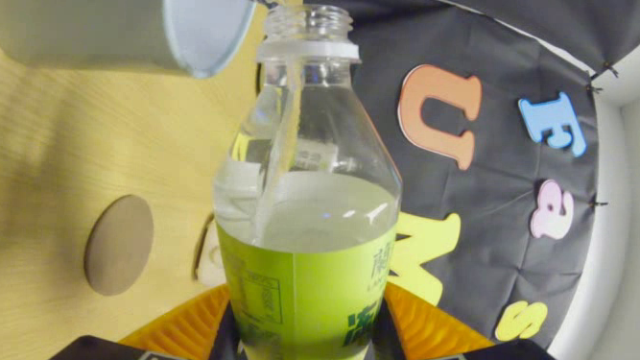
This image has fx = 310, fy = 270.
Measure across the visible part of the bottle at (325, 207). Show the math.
Physical span ~ 5.5 cm
Edge pixels: (214, 191), (396, 218)
Apparent span = sqrt((396 - 214)**2 + (218 - 191)**2) = 184 px
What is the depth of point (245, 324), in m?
0.098
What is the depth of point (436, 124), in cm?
83.4
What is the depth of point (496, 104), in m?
0.877
